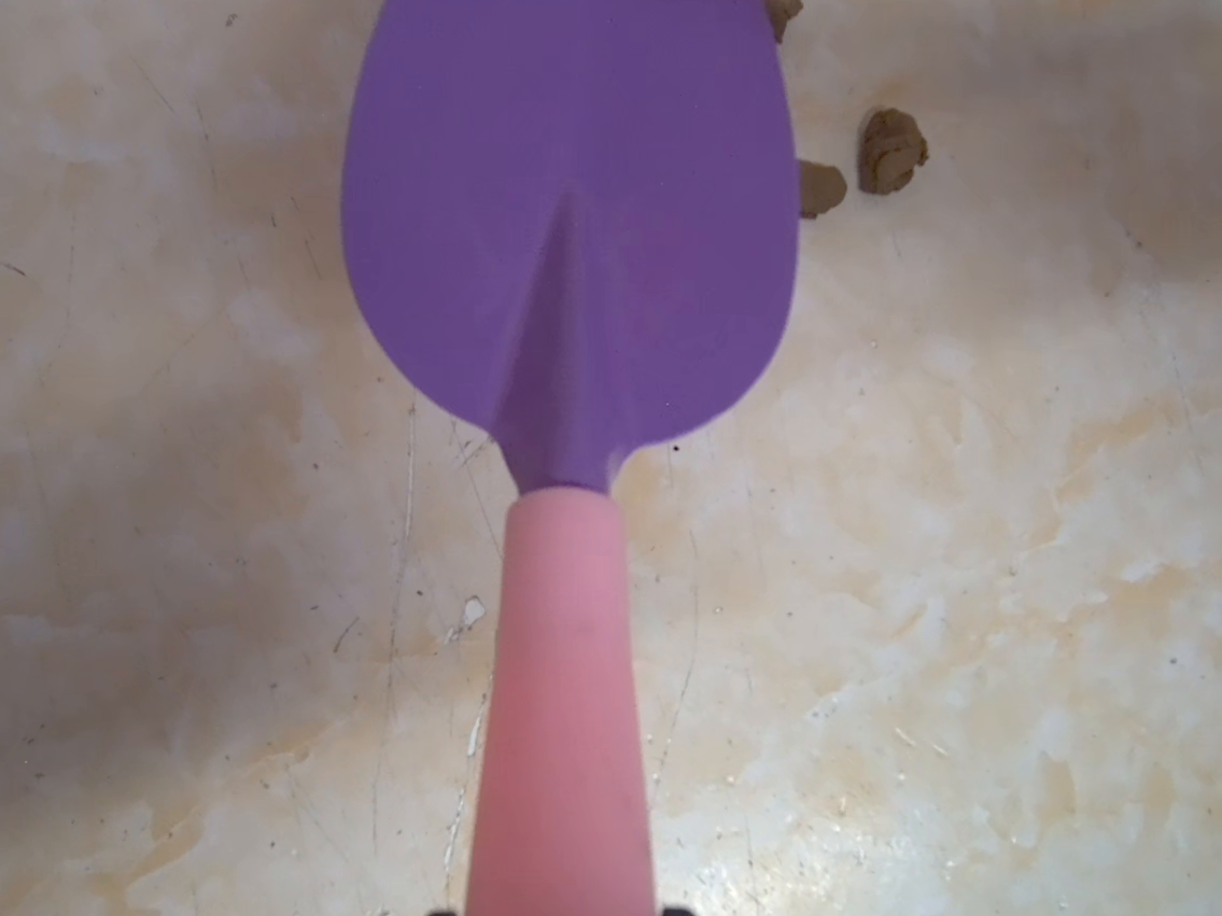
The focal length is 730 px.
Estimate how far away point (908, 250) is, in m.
0.24
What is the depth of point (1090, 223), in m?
0.25
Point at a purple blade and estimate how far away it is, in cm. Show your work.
Location: (567, 177)
Edges: (342, 195), (797, 195)
Span in the image = 797 - 342 = 455 px
True span ≈ 7.2 cm
Depth = focal length × true span / span in the image = 730 × 7.2 / 455 = 11.6 cm
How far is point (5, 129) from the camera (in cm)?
19.7
